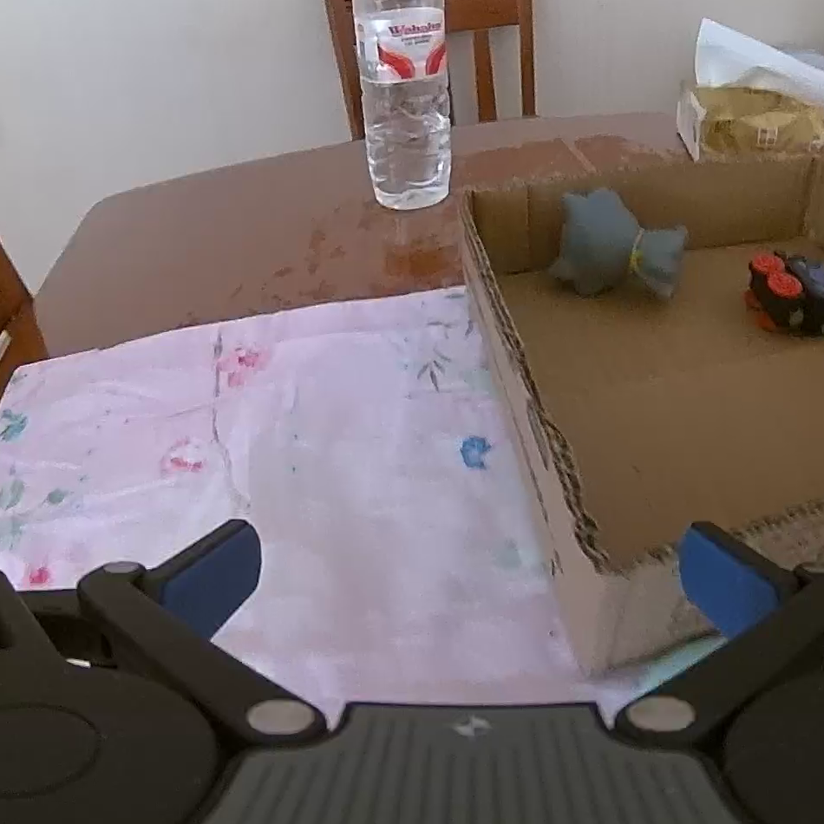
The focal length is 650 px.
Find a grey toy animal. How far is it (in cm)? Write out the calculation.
Position in the image: (605, 243)
Endpoints: (562, 236), (682, 258)
Span in the image = √((682 − 562)² + (258 − 236)²) = 122 px
Physical span ≈ 6.7 cm
Distance = focal length × physical span / span in the image = 650 × 6.7 / 122 = 35.7 cm
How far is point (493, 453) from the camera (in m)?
0.296
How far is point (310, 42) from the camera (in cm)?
109.5
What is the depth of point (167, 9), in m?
0.979
